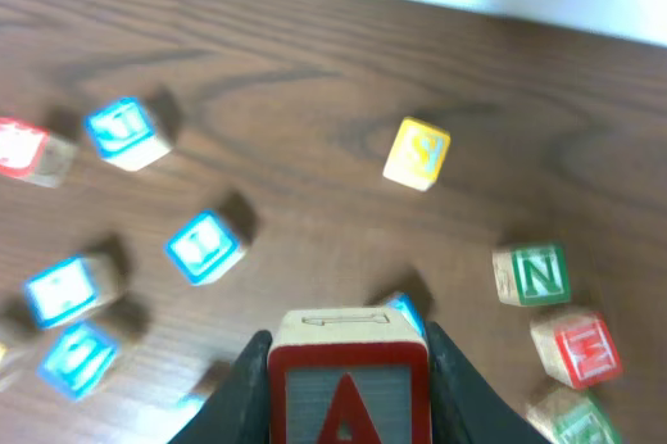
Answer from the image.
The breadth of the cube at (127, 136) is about 4 cm.
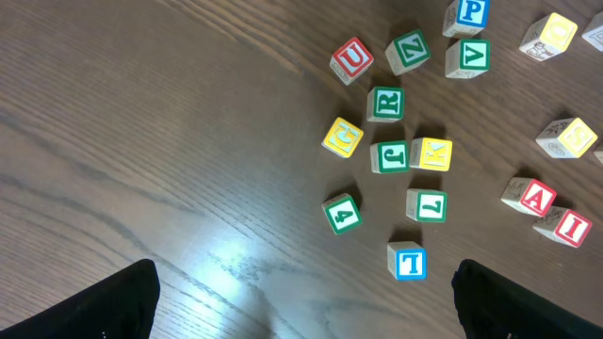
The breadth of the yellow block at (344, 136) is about 3 cm.
